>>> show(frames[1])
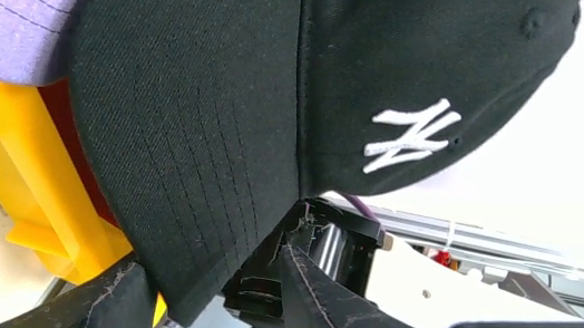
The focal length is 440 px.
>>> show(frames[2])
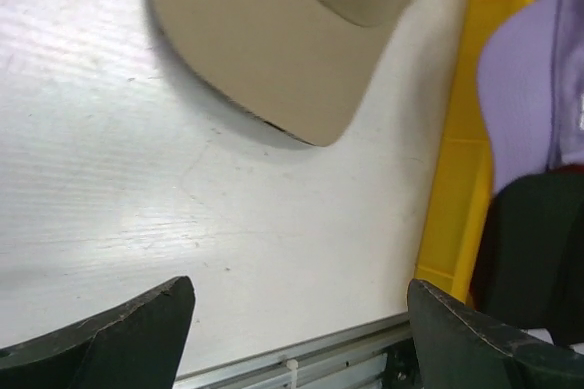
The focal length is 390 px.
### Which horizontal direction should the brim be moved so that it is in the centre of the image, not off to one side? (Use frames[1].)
right

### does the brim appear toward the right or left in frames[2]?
right

